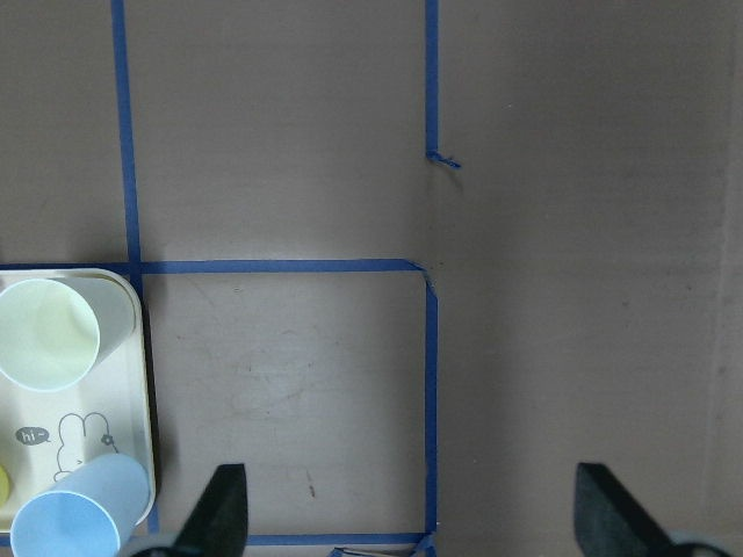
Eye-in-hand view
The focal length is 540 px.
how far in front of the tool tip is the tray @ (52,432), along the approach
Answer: 281 mm.
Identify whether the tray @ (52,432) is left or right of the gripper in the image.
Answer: Left.
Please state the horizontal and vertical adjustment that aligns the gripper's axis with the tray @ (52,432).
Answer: Left by 286 mm and down by 103 mm.
